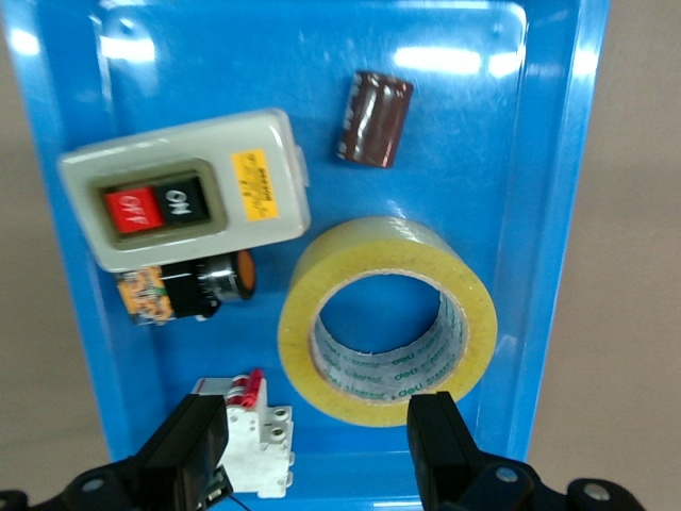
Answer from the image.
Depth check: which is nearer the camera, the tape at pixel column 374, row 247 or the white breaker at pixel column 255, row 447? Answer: The tape.
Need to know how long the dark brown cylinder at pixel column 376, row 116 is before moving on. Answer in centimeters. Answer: 4.2 centimeters.
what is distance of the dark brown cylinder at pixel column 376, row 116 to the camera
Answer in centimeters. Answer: 19.8 centimeters.
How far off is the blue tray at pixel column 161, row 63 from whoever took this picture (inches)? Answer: 8.2 inches.
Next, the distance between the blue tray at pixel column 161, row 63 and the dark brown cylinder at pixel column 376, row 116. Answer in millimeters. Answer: 113 millimeters.
